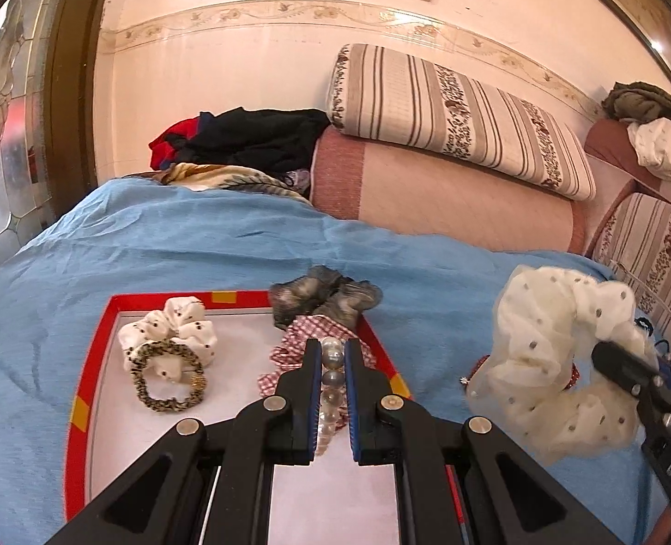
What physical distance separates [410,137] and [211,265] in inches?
17.20

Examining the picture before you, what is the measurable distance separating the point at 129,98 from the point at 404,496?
120.5 centimetres

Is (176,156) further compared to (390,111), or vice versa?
(176,156)

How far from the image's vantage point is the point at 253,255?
406mm

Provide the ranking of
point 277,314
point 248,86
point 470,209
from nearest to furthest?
point 277,314, point 470,209, point 248,86

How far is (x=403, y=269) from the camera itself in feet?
1.333

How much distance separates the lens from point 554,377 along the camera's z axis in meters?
0.106

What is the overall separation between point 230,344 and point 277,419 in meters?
0.199

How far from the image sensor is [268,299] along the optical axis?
29.6 cm

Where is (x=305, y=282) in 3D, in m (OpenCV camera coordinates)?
(-0.029, 0.010, 0.279)

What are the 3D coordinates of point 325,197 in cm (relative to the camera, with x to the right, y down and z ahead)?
(-2.1, -16.3, 60.2)

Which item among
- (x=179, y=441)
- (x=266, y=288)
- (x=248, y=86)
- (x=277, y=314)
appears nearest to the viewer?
(x=179, y=441)

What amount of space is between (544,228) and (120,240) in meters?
0.941

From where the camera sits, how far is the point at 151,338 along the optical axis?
0.200 meters

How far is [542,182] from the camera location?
1.720ft

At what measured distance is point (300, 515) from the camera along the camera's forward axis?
0.449 ft

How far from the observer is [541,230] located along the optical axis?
1.969 feet

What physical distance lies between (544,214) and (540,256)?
4.52 inches

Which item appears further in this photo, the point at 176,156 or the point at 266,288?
the point at 176,156

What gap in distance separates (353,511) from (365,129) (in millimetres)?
587

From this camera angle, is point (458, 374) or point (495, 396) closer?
point (495, 396)

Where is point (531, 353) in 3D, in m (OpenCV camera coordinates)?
(0.099, 0.041, 0.114)

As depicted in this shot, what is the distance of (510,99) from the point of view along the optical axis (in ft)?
1.864
